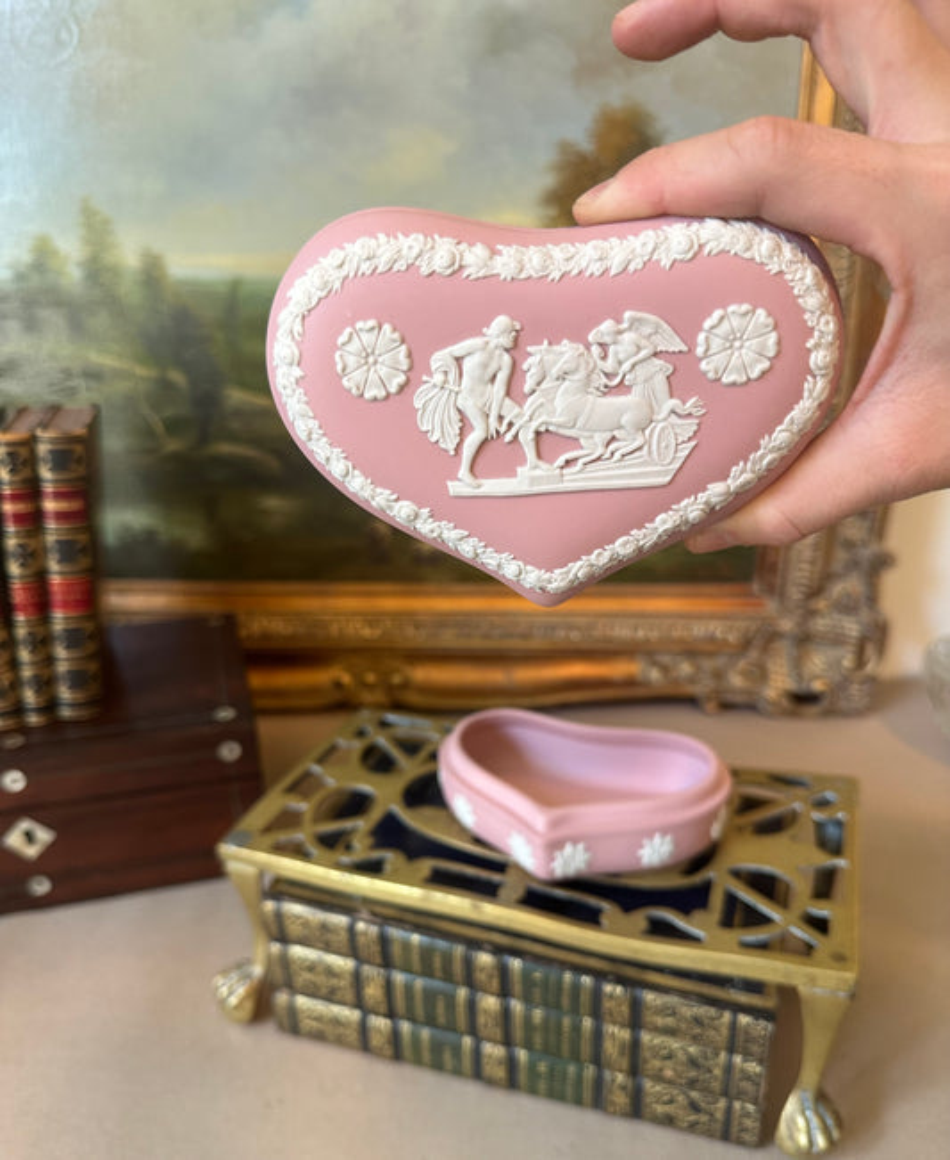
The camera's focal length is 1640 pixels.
Between the faux book spine at (523, 979) and the pink heart-shaped trinket box lid at (551, 380), which object is physically bigger?
the faux book spine
what is distance of the pink heart-shaped trinket box lid at (551, 380) to the camera
326 millimeters
Find the real distance, not the image one, between the pink heart-shaped trinket box lid at (551, 380) and the faux book spine at (523, 979).
194 millimeters
Determine the length of the white relief horse at (594, 410).
34 millimeters
For my depth test, please say which of the white relief horse at (594, 410) and the faux book spine at (523, 979) is the farther object.
the faux book spine
